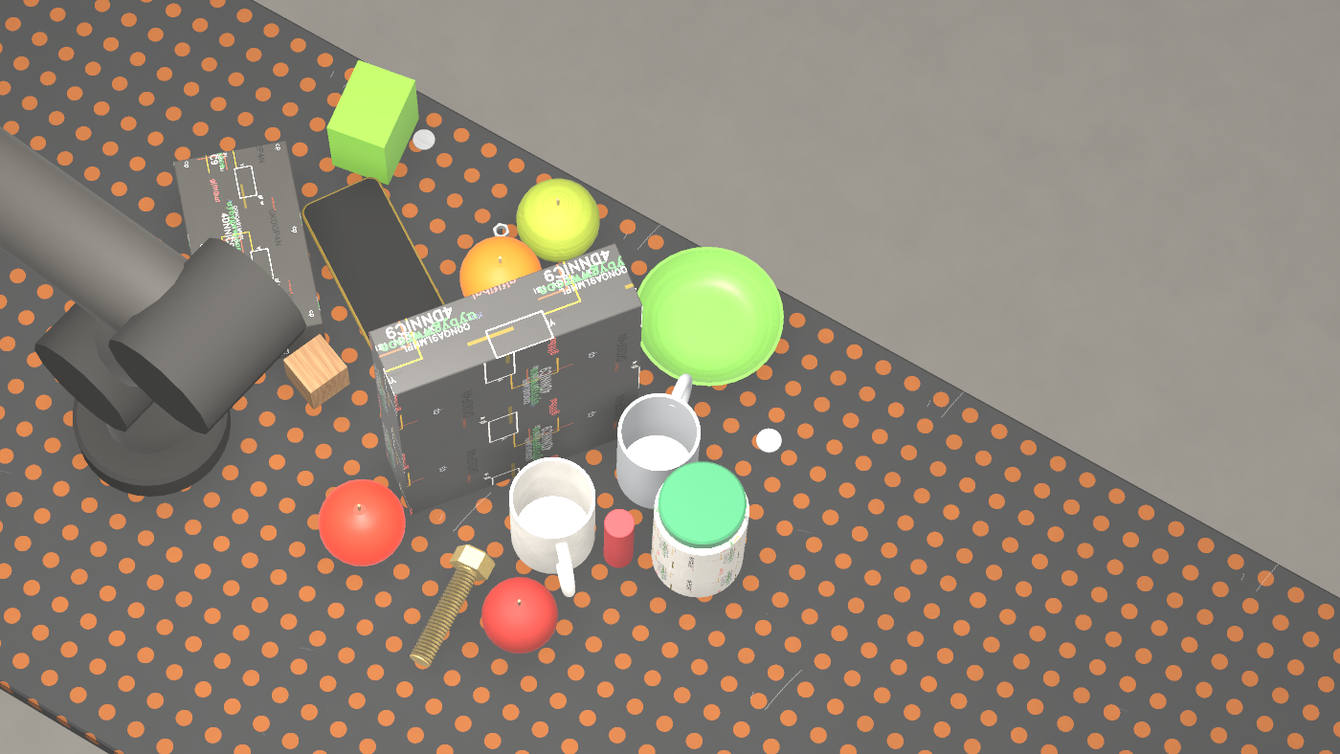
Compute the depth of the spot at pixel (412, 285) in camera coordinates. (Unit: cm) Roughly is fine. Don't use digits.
three hundred one centimetres
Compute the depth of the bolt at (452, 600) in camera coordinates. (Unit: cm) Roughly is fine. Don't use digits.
two hundred eighty-nine centimetres
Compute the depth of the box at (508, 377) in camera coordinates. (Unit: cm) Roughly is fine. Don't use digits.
two hundred seventy-four centimetres
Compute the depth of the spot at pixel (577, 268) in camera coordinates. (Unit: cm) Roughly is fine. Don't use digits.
two hundred seventy-three centimetres
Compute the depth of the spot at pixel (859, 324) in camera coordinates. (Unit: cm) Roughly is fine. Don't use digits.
three hundred eighty-three centimetres
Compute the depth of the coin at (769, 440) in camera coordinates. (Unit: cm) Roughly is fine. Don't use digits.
two hundred ninety-eight centimetres
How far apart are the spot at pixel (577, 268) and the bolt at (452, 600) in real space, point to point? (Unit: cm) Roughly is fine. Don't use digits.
thirty-four centimetres
